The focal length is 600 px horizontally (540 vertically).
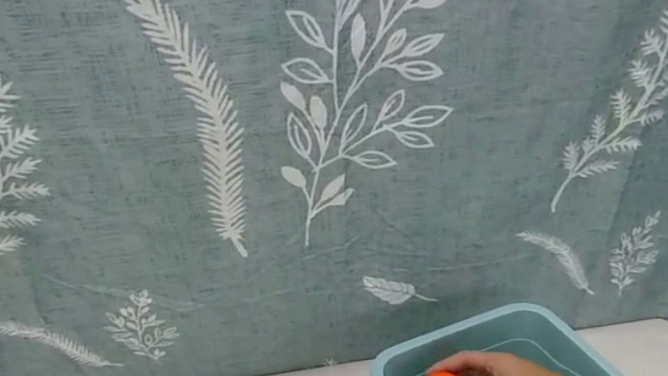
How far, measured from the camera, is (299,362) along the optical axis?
2.688ft

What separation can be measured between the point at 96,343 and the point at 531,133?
1.820ft

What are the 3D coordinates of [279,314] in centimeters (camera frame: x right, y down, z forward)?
(-6.6, 17.3, 73.6)

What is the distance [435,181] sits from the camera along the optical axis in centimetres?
65.4

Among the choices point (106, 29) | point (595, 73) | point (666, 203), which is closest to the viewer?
point (106, 29)

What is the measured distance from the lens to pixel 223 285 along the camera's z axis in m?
0.68

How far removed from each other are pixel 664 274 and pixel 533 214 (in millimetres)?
276

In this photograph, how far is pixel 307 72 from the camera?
0.56 meters

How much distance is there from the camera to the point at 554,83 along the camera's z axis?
1.979 feet

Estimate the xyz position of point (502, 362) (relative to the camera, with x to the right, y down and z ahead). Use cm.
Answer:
(16.1, 18.5, 55.1)

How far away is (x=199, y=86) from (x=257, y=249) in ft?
0.68

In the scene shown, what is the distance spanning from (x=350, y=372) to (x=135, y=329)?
31.3cm

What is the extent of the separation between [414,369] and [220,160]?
12.74 inches

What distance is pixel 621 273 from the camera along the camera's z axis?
790 millimetres

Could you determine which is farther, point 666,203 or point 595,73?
point 666,203

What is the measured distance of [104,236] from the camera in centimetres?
61.3

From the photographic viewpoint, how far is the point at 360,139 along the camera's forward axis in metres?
0.62

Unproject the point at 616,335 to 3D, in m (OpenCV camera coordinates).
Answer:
(0.431, 0.248, 0.869)

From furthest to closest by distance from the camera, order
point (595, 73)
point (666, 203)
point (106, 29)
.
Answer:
point (666, 203)
point (595, 73)
point (106, 29)

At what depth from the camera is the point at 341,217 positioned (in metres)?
0.66

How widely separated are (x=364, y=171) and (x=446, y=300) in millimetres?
252
